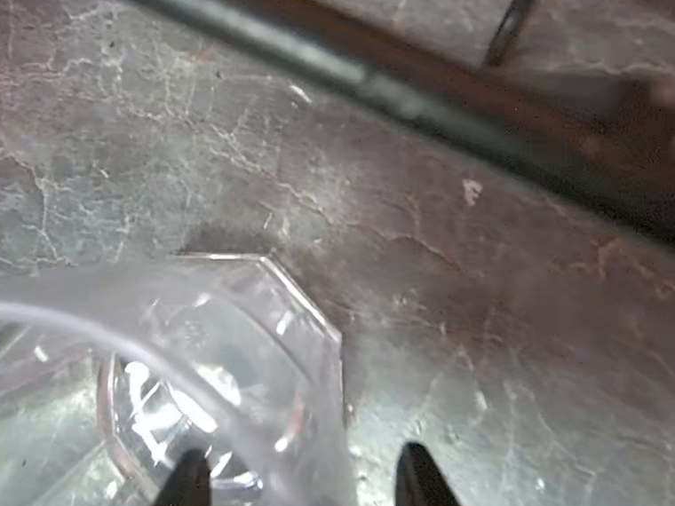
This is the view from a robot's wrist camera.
Which is at a greater distance from the camera, the spot at column 239, row 443 or the spot at column 455, row 482? The spot at column 455, row 482
Report the depth value at the spot at column 36, row 142. 158 millimeters
What's the spatial distance between the spot at column 59, row 77 and the spot at column 364, row 154? 87 millimeters
Between the spot at column 36, row 142 and the spot at column 448, row 35, how far is it? 114 millimeters
If I'm looking through this camera, how far away is the spot at column 364, row 154? 150 millimeters
How far does the camera sit from the spot at column 448, row 35? 143 millimeters
How far are the spot at column 595, row 229 and the spot at column 239, row 443 from each other? 100 millimeters
In this picture, how far from the camera is the spot at column 59, row 77? 155 millimeters
